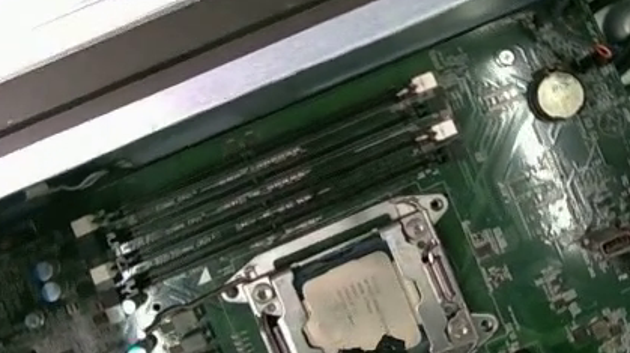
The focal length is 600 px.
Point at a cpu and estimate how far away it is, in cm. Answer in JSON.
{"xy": [363, 302], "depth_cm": 24.7}
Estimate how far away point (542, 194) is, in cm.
25.8
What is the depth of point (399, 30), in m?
0.11
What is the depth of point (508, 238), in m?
0.26
